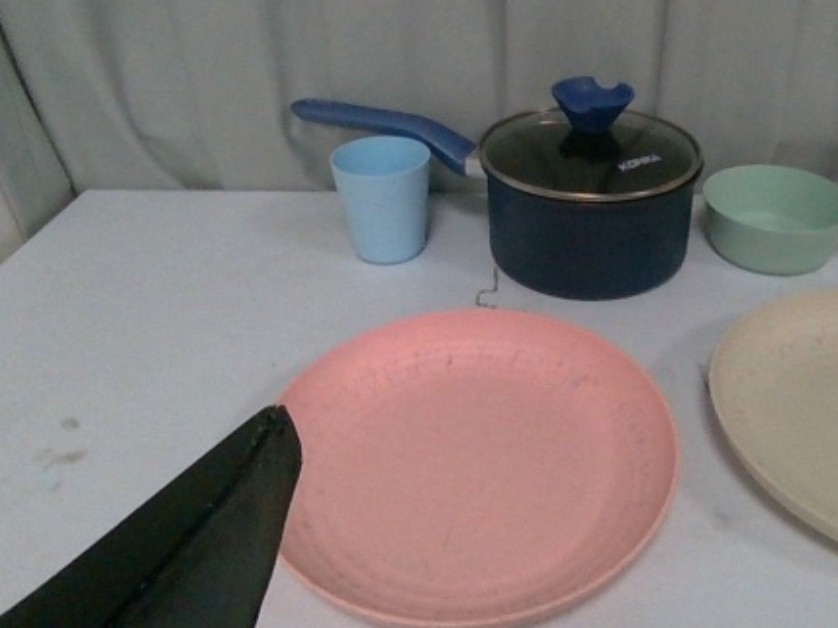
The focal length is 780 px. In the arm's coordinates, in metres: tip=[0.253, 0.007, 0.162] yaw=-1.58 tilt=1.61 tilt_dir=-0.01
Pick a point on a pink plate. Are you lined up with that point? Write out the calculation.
Pink plate: pixel (490, 472)
Going straight down, the gripper lands: below the picture
Offset right in the picture: about -0.024 m
Offset up in the picture: about 0.246 m
Picture right, in the arm's axes = (cos(yaw), sin(yaw)) = (cos(-1.58), sin(-1.58)) = (-0.009, -1.000)
Picture up, in the arm's axes = (-sin(yaw), cos(yaw)) = (1.000, -0.009)
Move = offset right * picture right + offset up * picture up = -0.024 * (-0.009, -1.000) + 0.246 * (1.000, -0.009) = (0.246, 0.022) m
Target = tip + move = (0.253, 0.007) + (0.246, 0.022) = (0.499, 0.029) m
Distance to move = sqrt(0.246^2 + 0.022^2) = 0.247 m
Lined up (within 0.02 m)? 0.247 >= 0.02, so no
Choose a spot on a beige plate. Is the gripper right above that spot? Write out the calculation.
Beige plate: pixel (833, 384)
Going straight down, the gripper lands: below the picture
Offset right in the picture: about 0.189 m
Offset up in the picture: about 0.318 m
Picture right, in the arm's axes = (cos(yaw), sin(yaw)) = (cos(-1.58), sin(-1.58)) = (-0.009, -1.000)
Picture up, in the arm's axes = (-sin(yaw), cos(yaw)) = (1.000, -0.009)
Move = offset right * picture right + offset up * picture up = 0.189 * (-0.009, -1.000) + 0.318 * (1.000, -0.009) = (0.316, -0.192) m
Target = tip + move = (0.253, 0.007) + (0.316, -0.192) = (0.569, -0.185) m
Distance to move = sqrt(0.316^2 + (-0.192)^2) = 0.370 m
Lined up (within 0.02 m)? 0.370 >= 0.02, so no
